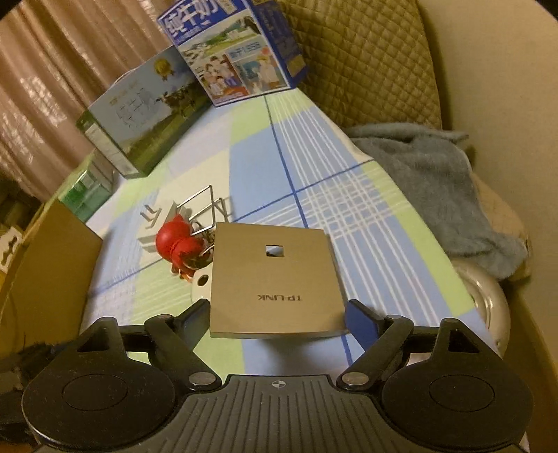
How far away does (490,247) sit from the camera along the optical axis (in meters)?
0.387

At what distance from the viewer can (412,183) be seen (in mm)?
495

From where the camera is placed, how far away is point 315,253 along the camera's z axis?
174 millimetres

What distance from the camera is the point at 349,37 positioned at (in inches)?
17.72

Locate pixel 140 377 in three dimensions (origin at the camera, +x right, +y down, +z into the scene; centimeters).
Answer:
(-3.5, 3.4, 5.2)

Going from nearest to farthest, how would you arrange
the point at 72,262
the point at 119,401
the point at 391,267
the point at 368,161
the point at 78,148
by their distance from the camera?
the point at 119,401, the point at 391,267, the point at 368,161, the point at 72,262, the point at 78,148

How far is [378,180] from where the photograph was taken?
0.759 ft

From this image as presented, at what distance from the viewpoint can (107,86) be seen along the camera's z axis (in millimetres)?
1009

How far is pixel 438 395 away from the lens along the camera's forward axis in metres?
0.045

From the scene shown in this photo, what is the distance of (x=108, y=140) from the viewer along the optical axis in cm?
41.6

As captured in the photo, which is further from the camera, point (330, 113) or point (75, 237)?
point (330, 113)

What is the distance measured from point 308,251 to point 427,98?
672mm

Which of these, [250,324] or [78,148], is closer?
[250,324]

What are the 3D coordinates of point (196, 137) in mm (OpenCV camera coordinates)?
(-171, -211, 489)

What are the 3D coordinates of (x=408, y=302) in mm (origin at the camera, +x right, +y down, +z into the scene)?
(87, 42, 158)

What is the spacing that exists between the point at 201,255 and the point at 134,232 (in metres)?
0.210

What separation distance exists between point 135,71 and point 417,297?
0.607m

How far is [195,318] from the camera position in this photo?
0.115m

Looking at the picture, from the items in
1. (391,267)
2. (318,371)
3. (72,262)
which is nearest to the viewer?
(318,371)

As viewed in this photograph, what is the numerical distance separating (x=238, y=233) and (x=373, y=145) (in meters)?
0.502

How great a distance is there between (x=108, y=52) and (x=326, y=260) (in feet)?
5.304

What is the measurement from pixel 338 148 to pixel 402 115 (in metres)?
0.471

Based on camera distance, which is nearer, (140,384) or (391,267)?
(140,384)
